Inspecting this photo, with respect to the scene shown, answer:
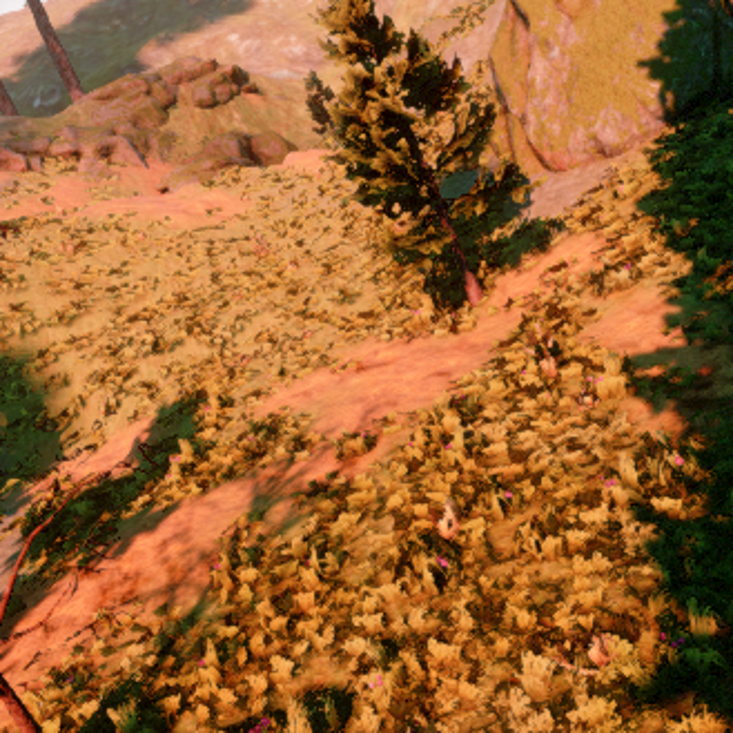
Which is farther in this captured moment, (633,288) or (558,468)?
(633,288)

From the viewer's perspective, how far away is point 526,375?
1003 cm

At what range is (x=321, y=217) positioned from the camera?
20732 mm

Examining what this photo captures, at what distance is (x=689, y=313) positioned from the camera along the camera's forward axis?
9.73 metres

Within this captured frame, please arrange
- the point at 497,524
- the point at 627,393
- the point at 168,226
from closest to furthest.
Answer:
the point at 497,524, the point at 627,393, the point at 168,226

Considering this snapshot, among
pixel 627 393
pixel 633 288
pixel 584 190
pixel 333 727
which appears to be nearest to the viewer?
pixel 333 727

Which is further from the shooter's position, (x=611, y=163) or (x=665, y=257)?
(x=611, y=163)

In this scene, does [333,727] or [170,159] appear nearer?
[333,727]

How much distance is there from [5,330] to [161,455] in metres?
7.44

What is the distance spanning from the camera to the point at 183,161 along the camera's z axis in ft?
118

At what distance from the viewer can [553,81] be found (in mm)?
15310

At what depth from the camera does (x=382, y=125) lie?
1206 cm

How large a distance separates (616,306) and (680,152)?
3.96 metres

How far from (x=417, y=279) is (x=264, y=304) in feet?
13.0

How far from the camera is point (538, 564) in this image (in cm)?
673

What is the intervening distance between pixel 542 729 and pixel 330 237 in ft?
51.7

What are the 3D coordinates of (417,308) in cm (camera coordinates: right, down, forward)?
(104, -117, 1426)

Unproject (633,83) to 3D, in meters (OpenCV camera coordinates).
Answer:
(5.35, -5.67, 14.09)

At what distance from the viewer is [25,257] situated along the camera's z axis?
64.0 ft

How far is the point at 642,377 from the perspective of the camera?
29.4ft

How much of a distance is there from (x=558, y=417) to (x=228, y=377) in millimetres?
8611

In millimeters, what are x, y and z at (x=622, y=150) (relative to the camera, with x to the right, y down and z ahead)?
(5199, -4389, 14300)

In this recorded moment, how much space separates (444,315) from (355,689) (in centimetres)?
850
